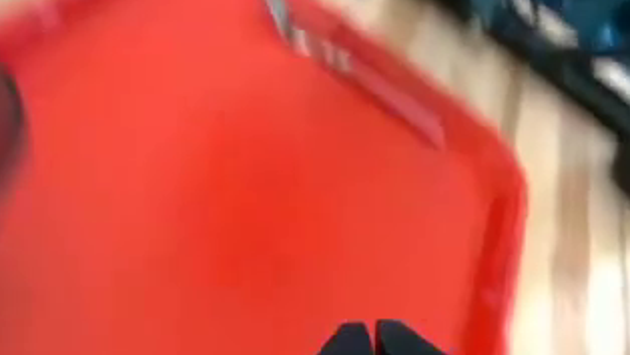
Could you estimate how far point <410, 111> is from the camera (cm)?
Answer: Depth: 55.0 cm.
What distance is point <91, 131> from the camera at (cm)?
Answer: Looks like 37.4 cm.
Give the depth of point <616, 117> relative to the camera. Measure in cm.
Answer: Looks like 74.4 cm.
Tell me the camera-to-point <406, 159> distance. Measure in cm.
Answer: Point <406, 159> sits about 51.5 cm away.
